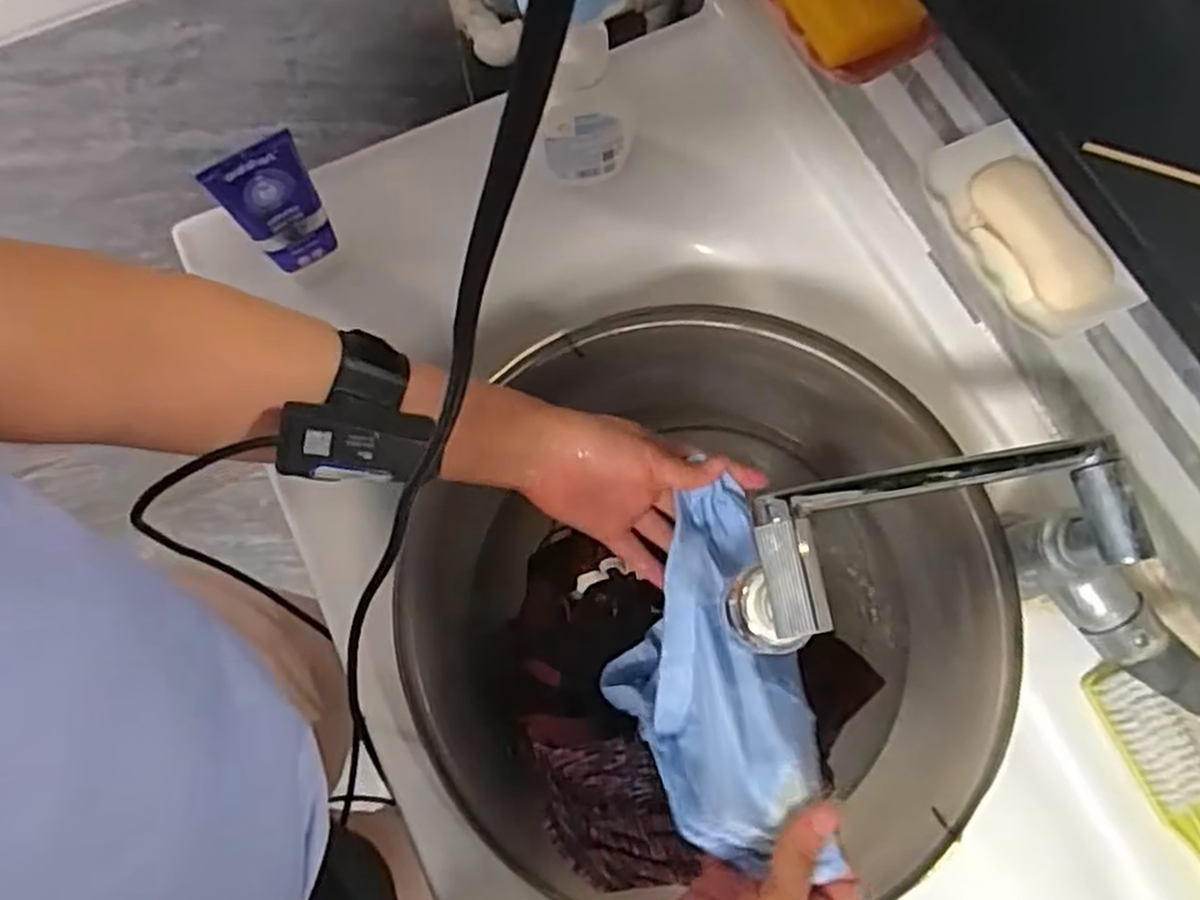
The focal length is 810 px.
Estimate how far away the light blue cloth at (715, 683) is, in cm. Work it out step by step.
Endpoints: (676, 502), (777, 839)
True size ≈ 21.1 cm
Size in pixels = sqrt((777 - 676)^2 + (839 - 502)^2) = 352 px
Distance from the camera = focal length * true size / size in pixels = 810 * 21.1 / 352 = 48.6 cm
